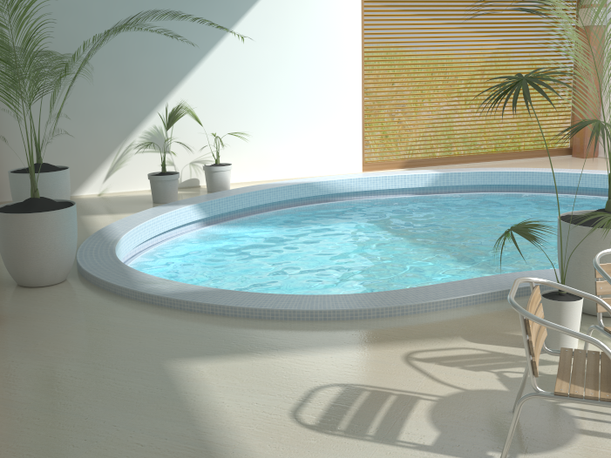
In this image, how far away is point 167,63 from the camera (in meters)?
10.7

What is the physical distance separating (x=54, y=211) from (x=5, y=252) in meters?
0.53

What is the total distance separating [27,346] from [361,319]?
2.23 meters

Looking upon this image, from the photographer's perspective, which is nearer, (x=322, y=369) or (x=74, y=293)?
(x=322, y=369)

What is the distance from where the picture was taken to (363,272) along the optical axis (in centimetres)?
751

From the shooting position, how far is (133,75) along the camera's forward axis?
1051 cm

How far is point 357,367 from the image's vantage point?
455 centimetres

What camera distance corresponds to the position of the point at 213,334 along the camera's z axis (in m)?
5.12

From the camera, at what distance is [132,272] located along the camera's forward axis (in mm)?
6396

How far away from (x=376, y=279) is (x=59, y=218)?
292 centimetres

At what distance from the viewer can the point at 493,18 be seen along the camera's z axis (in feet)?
42.5

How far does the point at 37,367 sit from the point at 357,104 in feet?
26.6

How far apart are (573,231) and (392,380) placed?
1781 mm

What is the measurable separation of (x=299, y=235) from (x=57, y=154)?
12.0ft

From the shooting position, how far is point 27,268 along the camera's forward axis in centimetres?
615

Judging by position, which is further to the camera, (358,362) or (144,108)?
(144,108)

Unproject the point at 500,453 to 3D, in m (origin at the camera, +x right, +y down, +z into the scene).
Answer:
(0.89, 1.02, 3.54)

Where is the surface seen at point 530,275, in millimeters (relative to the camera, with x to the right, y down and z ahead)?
(1750, 363, 6070)

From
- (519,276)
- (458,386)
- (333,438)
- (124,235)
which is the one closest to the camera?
(333,438)

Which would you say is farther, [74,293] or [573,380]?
[74,293]

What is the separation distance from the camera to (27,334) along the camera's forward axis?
5185 mm

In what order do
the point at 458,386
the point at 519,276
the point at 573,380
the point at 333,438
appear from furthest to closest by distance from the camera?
the point at 519,276
the point at 458,386
the point at 333,438
the point at 573,380

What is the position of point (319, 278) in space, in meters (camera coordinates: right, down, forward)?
(0.13, 0.47, 7.33)
